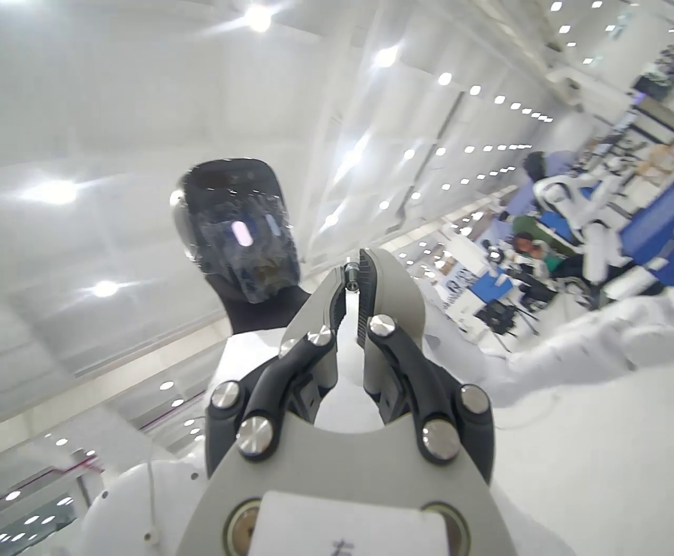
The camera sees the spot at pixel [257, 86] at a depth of 288 centimeters.
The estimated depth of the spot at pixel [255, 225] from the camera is 37 centimeters.
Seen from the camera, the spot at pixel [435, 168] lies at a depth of 577 centimeters.
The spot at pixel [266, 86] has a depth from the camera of 293 centimeters.
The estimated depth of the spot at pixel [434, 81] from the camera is 423 centimeters.
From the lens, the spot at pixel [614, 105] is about 453 centimeters away.
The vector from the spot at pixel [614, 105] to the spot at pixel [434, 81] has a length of 368 centimeters.
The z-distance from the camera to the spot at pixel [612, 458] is 122 centimeters.
